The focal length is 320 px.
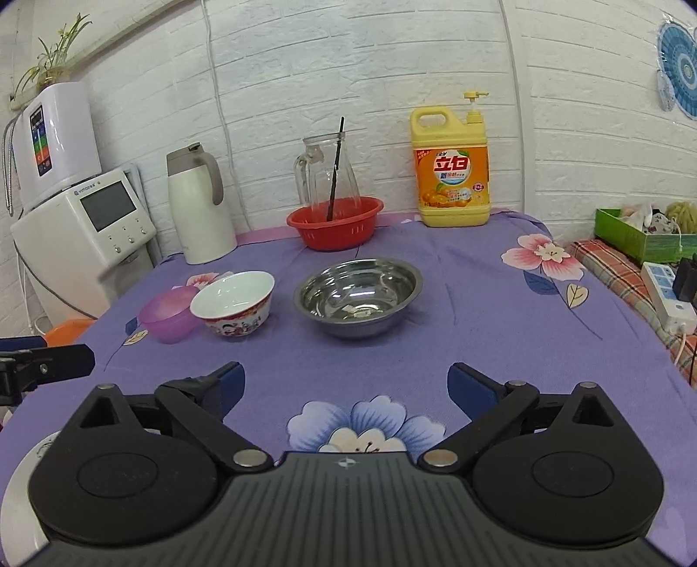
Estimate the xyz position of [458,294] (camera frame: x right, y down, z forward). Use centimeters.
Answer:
(13.4, 1.2, 38.4)

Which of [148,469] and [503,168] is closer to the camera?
[148,469]

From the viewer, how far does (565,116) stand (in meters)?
0.541

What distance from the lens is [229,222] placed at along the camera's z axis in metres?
0.677

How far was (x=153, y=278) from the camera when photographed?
62.0 centimetres

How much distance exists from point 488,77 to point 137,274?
97.9 cm

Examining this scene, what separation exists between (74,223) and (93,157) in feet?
0.644

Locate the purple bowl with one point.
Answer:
(167, 314)

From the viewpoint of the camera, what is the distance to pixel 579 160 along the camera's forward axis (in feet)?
1.913

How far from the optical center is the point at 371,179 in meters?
0.675

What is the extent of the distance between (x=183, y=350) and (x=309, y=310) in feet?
0.581

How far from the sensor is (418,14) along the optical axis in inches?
19.14

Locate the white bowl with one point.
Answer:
(234,302)

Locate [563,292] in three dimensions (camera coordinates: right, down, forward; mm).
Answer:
(260, 9, 334)

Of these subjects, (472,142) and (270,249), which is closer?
(472,142)

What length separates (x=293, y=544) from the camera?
0.116ft

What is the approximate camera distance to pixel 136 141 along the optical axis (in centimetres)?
66.0

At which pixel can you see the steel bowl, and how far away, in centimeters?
[357, 297], 39.3 centimeters

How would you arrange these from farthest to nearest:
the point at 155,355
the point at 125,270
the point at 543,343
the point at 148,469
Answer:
1. the point at 125,270
2. the point at 155,355
3. the point at 543,343
4. the point at 148,469

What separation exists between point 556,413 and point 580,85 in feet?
2.636
